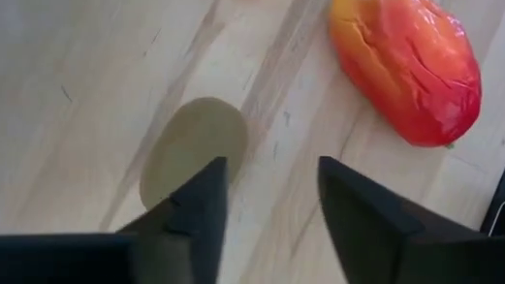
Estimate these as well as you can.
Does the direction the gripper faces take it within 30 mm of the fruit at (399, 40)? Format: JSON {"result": false}
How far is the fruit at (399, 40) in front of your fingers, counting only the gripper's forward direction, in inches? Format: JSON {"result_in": 2.8}
